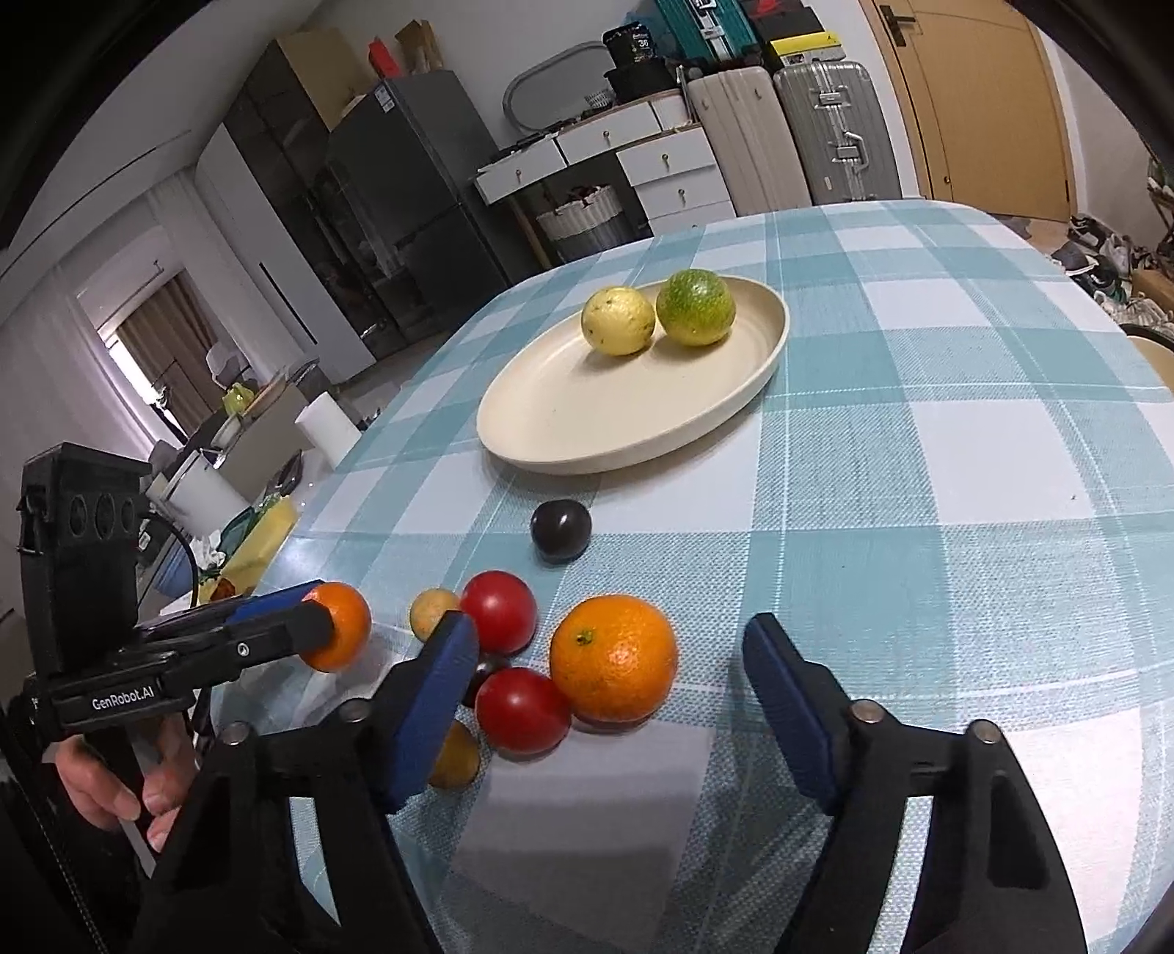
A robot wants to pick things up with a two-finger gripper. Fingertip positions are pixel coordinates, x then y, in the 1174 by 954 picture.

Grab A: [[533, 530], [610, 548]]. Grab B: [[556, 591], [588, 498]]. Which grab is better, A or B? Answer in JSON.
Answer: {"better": "A", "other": "blocked"}

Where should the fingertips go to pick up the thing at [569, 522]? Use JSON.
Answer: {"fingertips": [[507, 550], [641, 533]]}

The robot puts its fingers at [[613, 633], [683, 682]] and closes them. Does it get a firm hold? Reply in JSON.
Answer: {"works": false, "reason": "finger_hits_object"}

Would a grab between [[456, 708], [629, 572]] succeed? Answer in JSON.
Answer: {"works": false, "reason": "misses"}

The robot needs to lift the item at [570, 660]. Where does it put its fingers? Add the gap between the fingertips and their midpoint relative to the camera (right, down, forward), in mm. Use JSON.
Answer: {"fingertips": [[491, 756], [688, 612]], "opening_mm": 84, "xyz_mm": [-7, 60, 140]}

